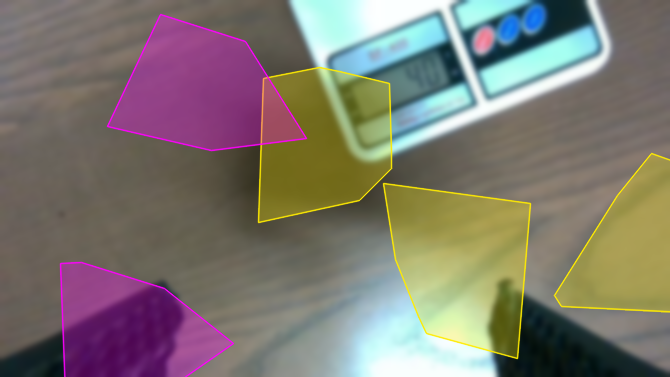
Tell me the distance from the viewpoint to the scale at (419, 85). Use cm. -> around 18.6 cm
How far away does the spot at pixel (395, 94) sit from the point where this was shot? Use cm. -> around 18.6 cm
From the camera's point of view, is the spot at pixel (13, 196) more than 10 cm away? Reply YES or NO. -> YES
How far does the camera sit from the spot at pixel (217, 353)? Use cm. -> around 20.1 cm
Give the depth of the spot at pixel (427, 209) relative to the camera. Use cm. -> around 19.7 cm
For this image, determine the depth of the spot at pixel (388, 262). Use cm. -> around 19.6 cm
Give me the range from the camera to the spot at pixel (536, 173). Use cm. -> around 19.3 cm
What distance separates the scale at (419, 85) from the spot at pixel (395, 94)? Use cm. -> around 1.4 cm
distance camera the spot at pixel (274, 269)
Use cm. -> around 20.1 cm
